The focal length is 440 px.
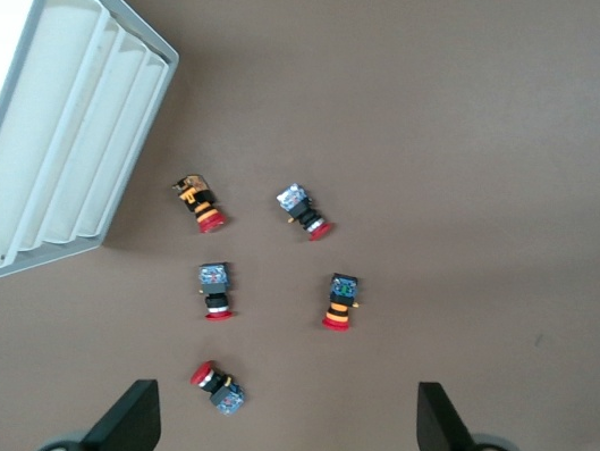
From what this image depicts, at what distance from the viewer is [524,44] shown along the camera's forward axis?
58.9 centimetres

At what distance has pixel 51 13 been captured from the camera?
1.144ft

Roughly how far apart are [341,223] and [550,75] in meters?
0.350

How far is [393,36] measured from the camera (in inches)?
23.27

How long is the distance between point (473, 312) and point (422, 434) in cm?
53.1

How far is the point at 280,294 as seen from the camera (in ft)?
2.053

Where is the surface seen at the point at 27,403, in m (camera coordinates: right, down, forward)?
(-0.401, 0.263, 0.648)

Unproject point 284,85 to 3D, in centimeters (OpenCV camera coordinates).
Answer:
(-2.1, -18.7, 59.9)

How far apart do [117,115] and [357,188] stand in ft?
1.033

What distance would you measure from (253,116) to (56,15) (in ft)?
0.920

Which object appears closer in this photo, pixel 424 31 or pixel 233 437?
pixel 424 31

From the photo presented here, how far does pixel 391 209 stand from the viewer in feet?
2.009

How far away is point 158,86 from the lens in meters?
0.584

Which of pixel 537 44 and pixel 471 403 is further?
pixel 471 403

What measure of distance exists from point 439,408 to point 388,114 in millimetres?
523

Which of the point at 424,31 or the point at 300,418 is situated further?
the point at 300,418

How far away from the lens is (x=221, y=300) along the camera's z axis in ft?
1.982

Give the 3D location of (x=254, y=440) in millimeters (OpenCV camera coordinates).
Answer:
(-68, 322, 648)

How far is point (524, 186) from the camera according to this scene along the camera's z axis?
0.608 meters

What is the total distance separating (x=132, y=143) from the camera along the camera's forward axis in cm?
58.6

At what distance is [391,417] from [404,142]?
15.83 inches
